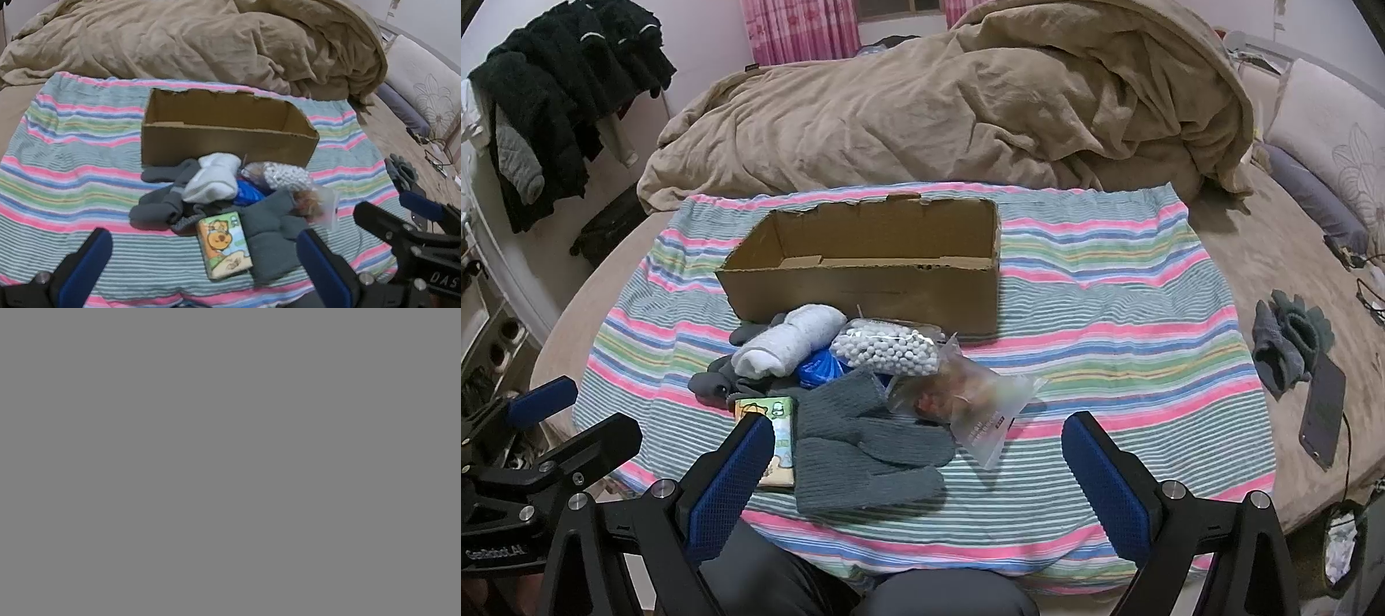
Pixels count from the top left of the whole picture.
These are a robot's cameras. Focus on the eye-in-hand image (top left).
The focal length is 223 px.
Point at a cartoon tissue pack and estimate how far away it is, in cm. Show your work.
Pixel: (225, 246)
Opposite edges: (201, 251), (246, 239)
Size in the image = sqrt((246 - 201)^2 + (251 - 239)^2) = 47 px
Actual size: about 4.8 cm
Depth = focal length * actual size / size in the image = 223 * 4.8 / 47 = 22.8 cm
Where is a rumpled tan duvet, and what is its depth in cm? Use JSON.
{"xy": [197, 40], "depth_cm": 47.1}
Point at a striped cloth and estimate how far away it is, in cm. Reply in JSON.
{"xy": [60, 166], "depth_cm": 29.6}
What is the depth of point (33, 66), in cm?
47.5
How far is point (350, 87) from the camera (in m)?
0.633
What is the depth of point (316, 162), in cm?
37.1
